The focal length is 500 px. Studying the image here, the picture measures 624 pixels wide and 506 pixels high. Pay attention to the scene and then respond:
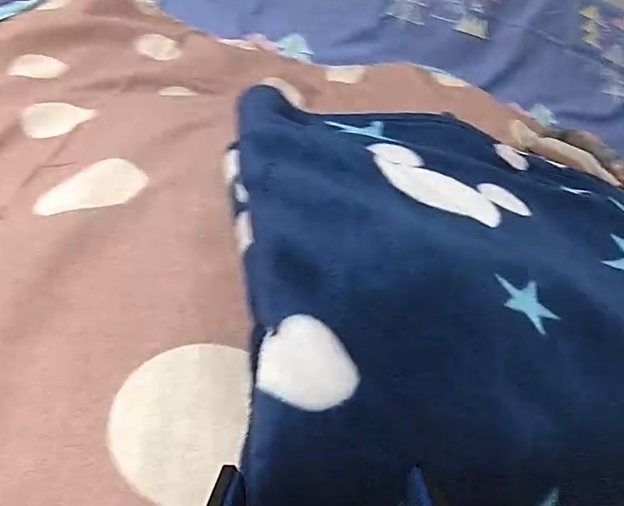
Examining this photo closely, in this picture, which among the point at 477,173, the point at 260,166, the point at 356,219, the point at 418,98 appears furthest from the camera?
the point at 418,98

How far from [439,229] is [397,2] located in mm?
1060

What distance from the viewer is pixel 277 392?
0.121 meters

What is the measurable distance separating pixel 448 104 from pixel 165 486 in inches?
29.95

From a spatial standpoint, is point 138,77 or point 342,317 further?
point 138,77

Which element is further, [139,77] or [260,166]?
[139,77]

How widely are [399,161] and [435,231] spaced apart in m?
0.079

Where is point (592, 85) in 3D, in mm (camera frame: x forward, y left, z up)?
(1125, -714, 476)

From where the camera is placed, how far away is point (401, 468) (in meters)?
0.120

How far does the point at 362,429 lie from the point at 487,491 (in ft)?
0.141

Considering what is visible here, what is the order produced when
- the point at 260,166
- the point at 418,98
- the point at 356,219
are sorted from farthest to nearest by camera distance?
the point at 418,98, the point at 260,166, the point at 356,219

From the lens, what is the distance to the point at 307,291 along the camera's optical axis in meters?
0.150

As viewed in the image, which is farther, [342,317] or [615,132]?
[615,132]

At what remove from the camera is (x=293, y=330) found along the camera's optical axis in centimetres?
13.7

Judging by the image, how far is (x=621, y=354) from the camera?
0.526ft

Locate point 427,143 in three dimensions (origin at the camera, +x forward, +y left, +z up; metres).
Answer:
(0.320, -0.074, 0.073)

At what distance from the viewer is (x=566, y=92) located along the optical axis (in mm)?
1121

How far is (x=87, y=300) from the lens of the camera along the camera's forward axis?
196 millimetres

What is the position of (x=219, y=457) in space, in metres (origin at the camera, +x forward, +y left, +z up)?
(0.145, 0.030, -0.062)

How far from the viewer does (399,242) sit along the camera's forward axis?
174mm

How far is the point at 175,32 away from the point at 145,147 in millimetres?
490

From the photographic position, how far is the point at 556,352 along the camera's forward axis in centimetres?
15.2

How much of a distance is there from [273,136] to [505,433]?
166mm
